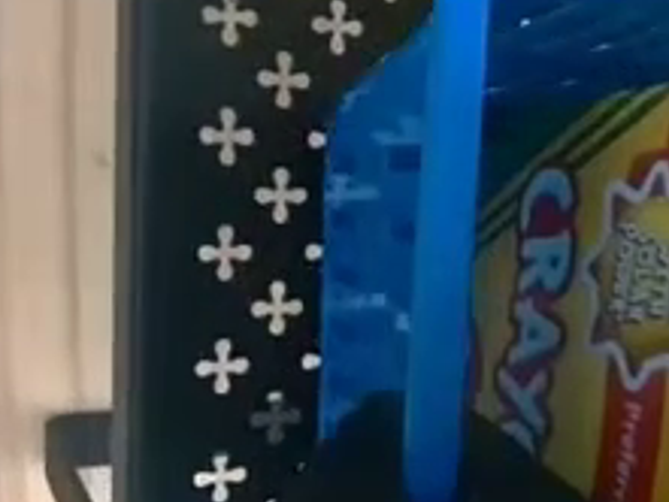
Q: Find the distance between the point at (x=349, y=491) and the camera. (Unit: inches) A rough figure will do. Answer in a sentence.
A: The point at (x=349, y=491) appears at a camera distance of 3 inches.
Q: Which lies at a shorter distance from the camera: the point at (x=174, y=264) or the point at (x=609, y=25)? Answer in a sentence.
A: Out of the point at (x=174, y=264) and the point at (x=609, y=25), closest to the camera is the point at (x=609, y=25).
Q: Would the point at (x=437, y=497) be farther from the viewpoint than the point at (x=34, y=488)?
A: No.
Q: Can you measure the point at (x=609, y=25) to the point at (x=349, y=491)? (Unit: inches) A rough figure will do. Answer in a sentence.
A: The actual distance between the point at (x=609, y=25) and the point at (x=349, y=491) is close to 2 inches.
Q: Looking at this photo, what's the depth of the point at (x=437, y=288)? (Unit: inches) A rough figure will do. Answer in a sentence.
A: The distance between the lens and the point at (x=437, y=288) is 3 inches.
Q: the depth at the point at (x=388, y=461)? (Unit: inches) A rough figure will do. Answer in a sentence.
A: The distance between the camera and the point at (x=388, y=461) comes out to 3 inches.
